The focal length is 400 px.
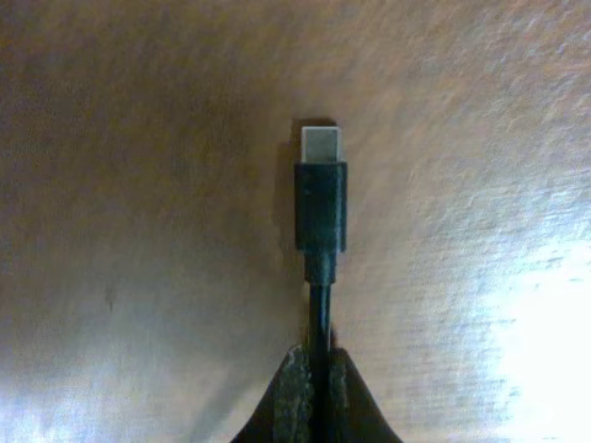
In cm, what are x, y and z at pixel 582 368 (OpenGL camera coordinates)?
(6.8, -3.5, -8.9)

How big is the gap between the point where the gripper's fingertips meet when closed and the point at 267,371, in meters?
0.015

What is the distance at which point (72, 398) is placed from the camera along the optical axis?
0.364 feet

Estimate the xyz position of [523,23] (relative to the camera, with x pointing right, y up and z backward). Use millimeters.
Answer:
(42, 36, -70)

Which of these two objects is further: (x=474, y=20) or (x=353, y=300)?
(x=353, y=300)

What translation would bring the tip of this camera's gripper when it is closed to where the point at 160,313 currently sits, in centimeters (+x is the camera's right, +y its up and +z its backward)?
(-3.9, 1.2, -0.4)

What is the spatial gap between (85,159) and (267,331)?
0.056 meters

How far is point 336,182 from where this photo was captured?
0.079 m

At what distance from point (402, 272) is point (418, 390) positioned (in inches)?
1.28

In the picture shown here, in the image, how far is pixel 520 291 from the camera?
0.279ft

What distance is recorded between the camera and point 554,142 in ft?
0.246

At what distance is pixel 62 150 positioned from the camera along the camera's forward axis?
89 mm

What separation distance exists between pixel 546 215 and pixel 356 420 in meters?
0.057

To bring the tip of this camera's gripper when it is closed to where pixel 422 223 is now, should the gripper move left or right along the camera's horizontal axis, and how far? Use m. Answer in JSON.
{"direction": "right", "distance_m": 0.021}

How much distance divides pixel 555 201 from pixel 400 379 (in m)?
0.054

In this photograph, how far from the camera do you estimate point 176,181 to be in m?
0.088

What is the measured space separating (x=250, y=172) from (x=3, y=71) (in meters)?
0.054

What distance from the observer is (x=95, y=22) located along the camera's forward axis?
8.0 centimetres

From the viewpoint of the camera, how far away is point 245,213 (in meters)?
0.088

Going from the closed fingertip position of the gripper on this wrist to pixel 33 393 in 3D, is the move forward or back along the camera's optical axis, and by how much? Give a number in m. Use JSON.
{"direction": "forward", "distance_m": 0.017}

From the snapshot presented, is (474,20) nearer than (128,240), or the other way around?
(474,20)

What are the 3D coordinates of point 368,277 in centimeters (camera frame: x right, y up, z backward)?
(1.7, -1.3, -8.9)

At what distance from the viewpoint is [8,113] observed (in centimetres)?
8.8

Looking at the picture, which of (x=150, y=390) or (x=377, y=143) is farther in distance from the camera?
(x=150, y=390)

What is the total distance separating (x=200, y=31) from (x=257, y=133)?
0.022 m
